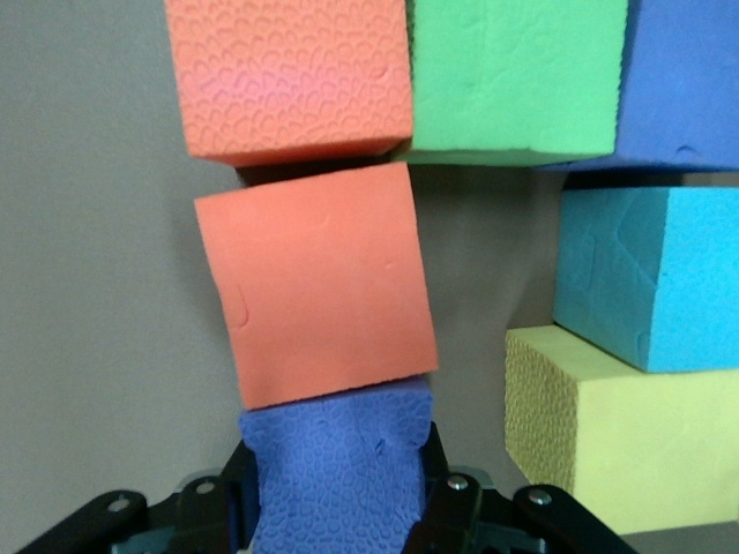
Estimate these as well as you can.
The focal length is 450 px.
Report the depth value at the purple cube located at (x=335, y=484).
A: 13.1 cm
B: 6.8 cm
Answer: A
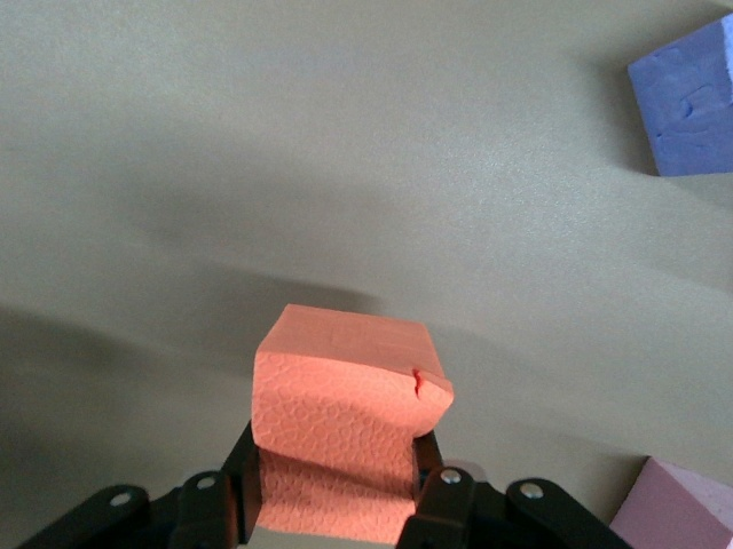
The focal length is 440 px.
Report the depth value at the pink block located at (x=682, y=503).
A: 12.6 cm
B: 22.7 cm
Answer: B
